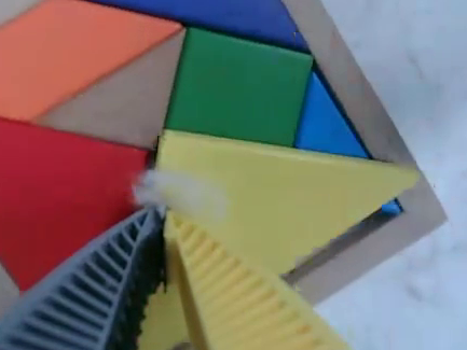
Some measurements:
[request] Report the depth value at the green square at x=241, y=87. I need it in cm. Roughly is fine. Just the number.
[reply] 13
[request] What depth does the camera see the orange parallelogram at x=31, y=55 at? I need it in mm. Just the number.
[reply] 127
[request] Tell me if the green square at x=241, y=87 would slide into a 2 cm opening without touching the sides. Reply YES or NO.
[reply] NO
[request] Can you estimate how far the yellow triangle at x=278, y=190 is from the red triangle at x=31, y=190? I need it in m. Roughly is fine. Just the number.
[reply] 0.07
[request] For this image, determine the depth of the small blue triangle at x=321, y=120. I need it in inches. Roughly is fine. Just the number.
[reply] 5
